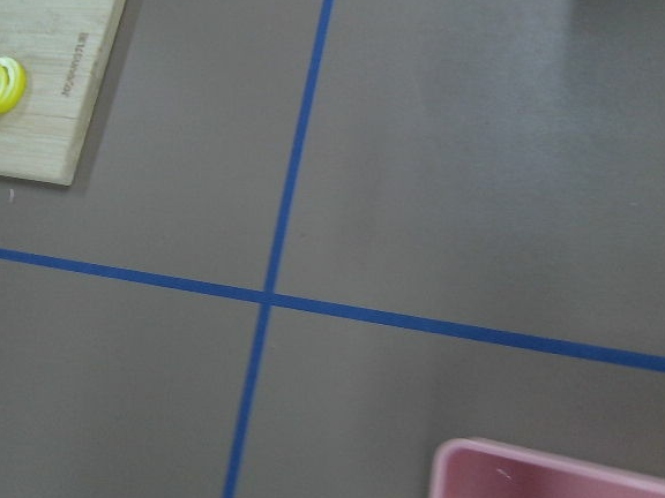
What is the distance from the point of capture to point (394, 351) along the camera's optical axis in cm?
40.8

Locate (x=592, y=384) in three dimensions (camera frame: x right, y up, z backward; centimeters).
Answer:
(17.9, -9.3, -36.7)

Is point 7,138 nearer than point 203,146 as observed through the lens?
No

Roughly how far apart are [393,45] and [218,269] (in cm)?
24.5

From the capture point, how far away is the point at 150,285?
0.48 metres

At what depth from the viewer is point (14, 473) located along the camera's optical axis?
1.572 feet

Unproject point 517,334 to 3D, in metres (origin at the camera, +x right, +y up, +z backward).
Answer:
(0.134, -0.062, -0.386)

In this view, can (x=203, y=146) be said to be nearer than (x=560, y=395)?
No

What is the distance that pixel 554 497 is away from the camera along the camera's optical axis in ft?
1.17

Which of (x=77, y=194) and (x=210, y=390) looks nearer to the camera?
(x=210, y=390)

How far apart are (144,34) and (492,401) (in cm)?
47.4

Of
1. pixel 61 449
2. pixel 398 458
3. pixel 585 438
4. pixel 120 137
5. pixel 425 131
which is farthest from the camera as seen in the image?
pixel 120 137

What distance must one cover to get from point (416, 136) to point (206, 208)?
0.20m

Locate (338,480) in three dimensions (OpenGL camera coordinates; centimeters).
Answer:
(0.5, -17.4, -40.0)

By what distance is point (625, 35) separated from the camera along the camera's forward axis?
1.343 ft

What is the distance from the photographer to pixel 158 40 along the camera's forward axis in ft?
1.75

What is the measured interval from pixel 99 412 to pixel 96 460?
40 millimetres

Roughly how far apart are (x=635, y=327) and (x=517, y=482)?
13.3cm

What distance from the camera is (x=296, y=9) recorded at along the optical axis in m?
0.50

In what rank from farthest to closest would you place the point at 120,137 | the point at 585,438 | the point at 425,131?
the point at 120,137 → the point at 425,131 → the point at 585,438

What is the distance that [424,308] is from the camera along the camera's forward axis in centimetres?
40.9

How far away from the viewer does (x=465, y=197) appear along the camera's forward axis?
417 mm

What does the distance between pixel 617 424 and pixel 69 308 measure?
463 mm
